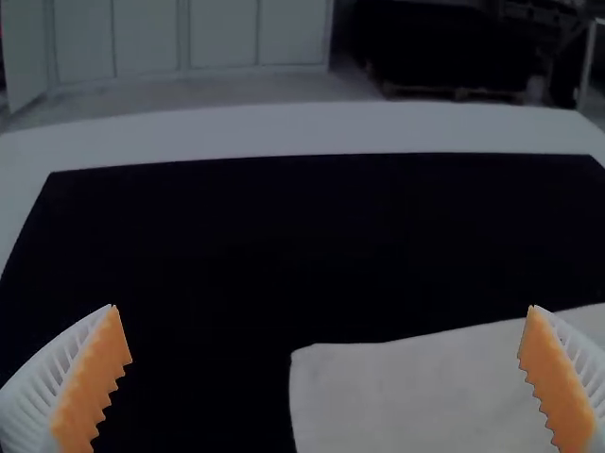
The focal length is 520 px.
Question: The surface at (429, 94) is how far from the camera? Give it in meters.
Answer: 3.23

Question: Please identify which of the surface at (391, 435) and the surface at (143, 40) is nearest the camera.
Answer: surface at (391, 435)

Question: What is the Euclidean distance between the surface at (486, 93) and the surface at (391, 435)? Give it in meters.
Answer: 3.23

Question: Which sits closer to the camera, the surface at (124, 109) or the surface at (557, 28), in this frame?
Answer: surface at (124, 109)

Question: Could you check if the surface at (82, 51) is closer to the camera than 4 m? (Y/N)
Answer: Y

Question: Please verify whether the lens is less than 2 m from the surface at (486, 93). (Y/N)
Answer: N

